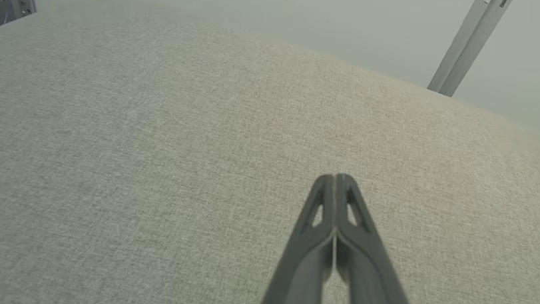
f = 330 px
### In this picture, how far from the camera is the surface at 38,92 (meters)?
0.255

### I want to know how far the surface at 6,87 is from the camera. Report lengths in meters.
0.253

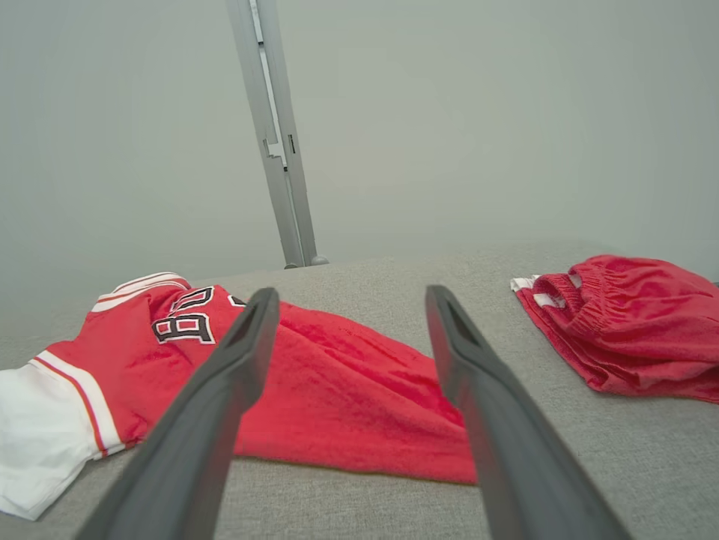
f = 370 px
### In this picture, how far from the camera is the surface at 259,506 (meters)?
0.205

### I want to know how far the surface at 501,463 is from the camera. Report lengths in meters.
0.065

